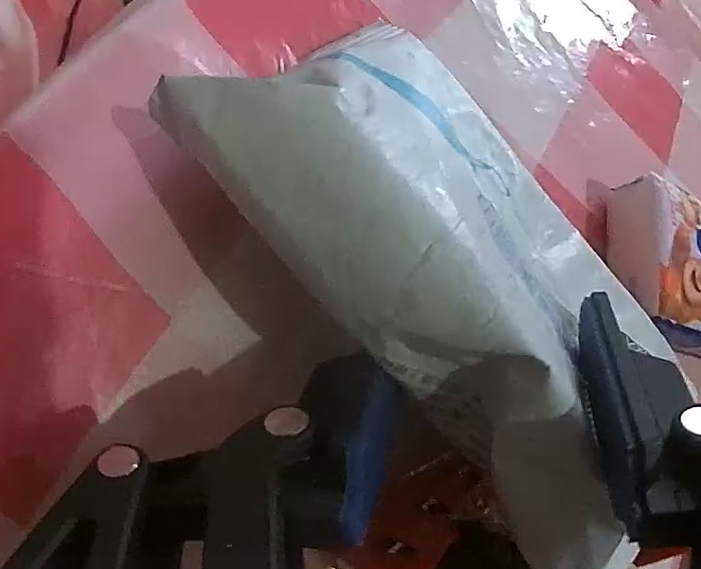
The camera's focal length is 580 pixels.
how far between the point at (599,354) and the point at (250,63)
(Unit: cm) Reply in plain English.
Looks like 10.6 cm.
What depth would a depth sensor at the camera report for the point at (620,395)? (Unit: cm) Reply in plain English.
About 8.5 cm.
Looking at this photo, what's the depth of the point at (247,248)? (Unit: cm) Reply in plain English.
Estimated at 12.9 cm.
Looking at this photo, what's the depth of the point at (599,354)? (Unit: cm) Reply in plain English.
Estimated at 9.3 cm.
